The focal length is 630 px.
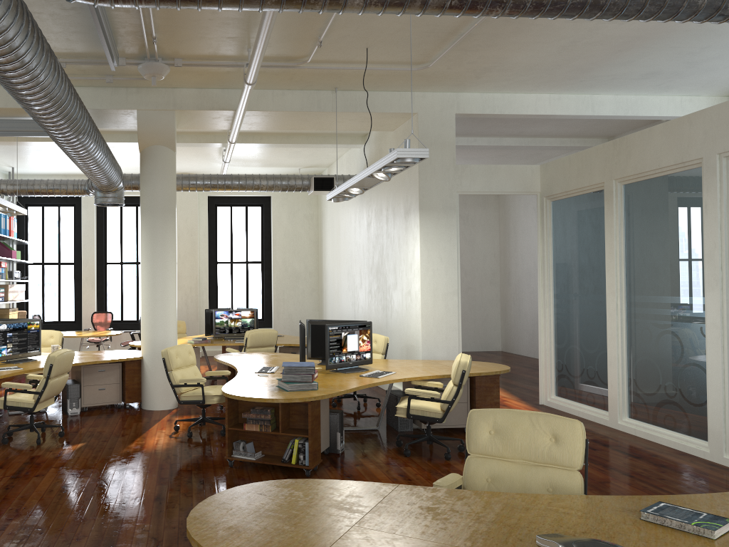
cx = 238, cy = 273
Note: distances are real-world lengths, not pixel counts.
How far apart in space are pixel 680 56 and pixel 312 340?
5.59 m

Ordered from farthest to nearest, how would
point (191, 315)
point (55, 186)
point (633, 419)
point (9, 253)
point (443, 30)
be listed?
point (191, 315), point (9, 253), point (55, 186), point (633, 419), point (443, 30)

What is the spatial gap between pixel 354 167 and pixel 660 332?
257 inches

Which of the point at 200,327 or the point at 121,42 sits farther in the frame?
the point at 200,327

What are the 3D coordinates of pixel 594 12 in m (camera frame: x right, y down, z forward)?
(2.17, -1.59, 3.86)

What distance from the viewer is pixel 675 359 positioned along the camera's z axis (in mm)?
6630

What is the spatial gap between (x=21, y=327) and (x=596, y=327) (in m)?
7.42

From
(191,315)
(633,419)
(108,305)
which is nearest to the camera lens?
(633,419)

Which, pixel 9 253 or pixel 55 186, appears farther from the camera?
pixel 9 253

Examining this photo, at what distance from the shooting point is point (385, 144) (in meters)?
10.4

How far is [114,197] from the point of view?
1057 cm

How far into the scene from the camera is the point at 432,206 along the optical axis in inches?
350

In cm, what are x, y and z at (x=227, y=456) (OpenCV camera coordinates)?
(-10, 175, 602)

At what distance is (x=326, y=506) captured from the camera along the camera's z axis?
2.85 metres

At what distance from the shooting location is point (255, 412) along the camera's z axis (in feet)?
19.3

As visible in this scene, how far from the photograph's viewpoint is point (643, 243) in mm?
7080

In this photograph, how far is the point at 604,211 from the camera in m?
7.66

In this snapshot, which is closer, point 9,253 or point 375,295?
point 375,295

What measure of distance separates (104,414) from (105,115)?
4.14 m

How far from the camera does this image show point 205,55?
7.43 meters

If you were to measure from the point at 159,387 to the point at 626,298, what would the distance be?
19.5ft

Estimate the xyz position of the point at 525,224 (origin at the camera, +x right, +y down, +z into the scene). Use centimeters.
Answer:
(677, -115, 1487)

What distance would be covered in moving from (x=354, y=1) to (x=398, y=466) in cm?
423
